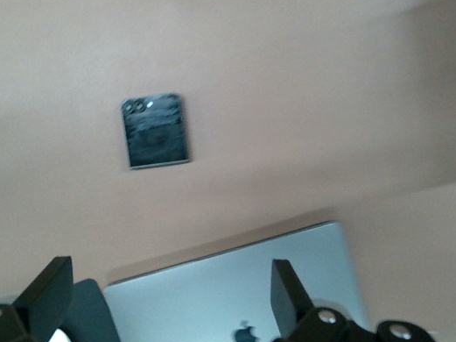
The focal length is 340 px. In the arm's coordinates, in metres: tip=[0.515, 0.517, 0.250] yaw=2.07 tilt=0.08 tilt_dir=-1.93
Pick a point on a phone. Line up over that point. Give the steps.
Phone: pixel (153, 118)
Going straight down, the gripper lands at: (197, 181)
Error right in the picture ≈ -0.051 m
Error up in the picture ≈ 0.077 m
Picture right, in the arm's axes = (cos(yaw), sin(yaw)) = (cos(2.07), sin(2.07)) = (-0.479, 0.878)
Picture up, in the arm's axes = (-sin(yaw), cos(yaw)) = (-0.878, -0.479)
Move = error right × picture right + error up × picture up = -0.051 × (-0.479, 0.878) + 0.077 × (-0.878, -0.479) = (-0.043, -0.082) m
New position = tip + move = (0.515, 0.517) + (-0.043, -0.082) = (0.472, 0.435) m
Length of the move = √((-0.043)² + (-0.082)²) = 0.093 m
Lined up to begin with (within 0.02 m)? 0.093 ≥ 0.02, so no
